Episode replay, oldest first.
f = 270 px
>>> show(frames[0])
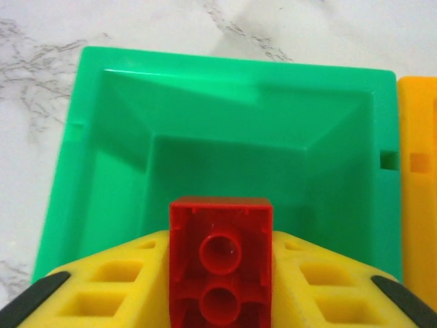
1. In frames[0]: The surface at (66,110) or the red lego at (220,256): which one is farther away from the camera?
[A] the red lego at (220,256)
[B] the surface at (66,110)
[B] the surface at (66,110)
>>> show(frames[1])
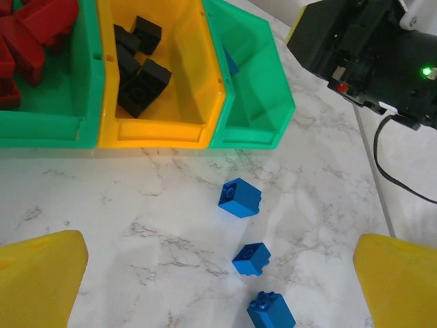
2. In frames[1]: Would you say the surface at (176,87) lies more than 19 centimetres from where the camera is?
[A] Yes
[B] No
[A] Yes
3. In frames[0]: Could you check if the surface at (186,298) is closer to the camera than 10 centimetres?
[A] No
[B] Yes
[B] Yes
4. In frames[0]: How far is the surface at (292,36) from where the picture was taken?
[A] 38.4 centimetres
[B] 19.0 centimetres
[B] 19.0 centimetres
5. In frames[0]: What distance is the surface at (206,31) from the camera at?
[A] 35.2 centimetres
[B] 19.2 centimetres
[B] 19.2 centimetres
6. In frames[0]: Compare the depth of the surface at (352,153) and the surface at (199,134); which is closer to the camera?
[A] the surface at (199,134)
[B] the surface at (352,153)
[B] the surface at (352,153)
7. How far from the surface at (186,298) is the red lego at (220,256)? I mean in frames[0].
1.5 centimetres
